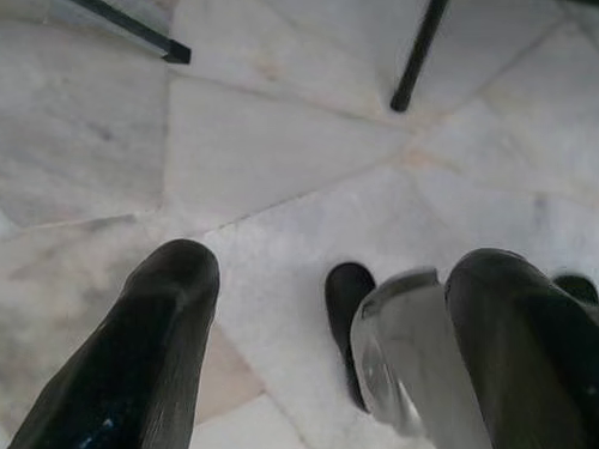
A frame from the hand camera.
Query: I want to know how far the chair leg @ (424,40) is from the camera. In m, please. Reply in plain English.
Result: The camera is separated from the chair leg @ (424,40) by 0.552 metres.
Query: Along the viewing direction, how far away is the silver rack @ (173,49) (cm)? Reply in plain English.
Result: The silver rack @ (173,49) lies at roughly 61.6 centimetres from the camera.
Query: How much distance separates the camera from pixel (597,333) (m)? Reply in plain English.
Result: Relative to the camera, pixel (597,333) sits at a depth of 0.067 metres.
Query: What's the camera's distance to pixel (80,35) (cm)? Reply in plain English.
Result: Pixel (80,35) appears at a camera distance of 64.5 centimetres.
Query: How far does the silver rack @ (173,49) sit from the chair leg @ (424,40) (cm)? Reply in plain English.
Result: Between the chair leg @ (424,40) and the silver rack @ (173,49), the distance is 30.7 centimetres.
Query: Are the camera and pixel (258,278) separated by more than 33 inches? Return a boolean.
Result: false
